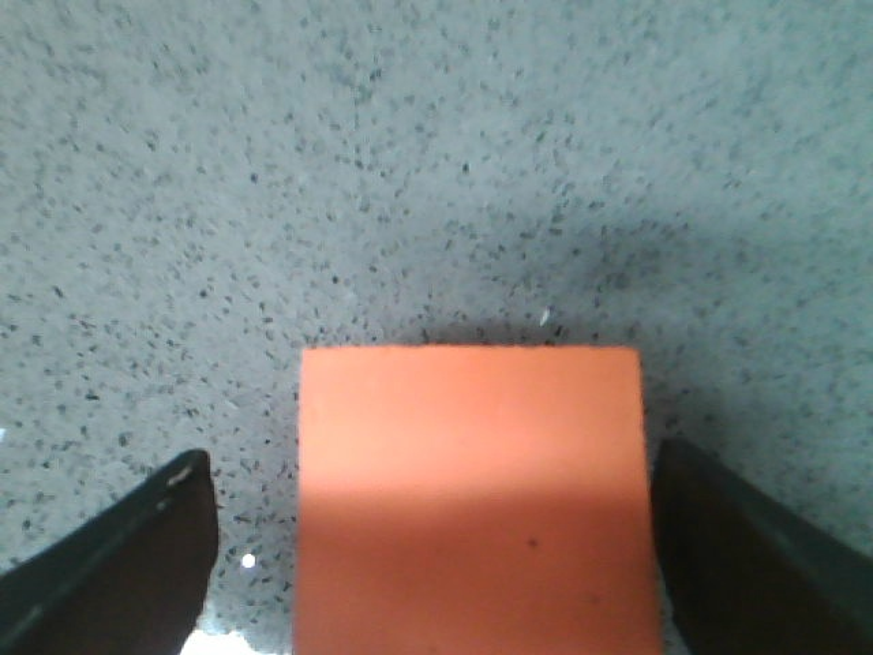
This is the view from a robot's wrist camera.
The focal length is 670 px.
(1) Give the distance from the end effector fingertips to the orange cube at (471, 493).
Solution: 0.5 cm.
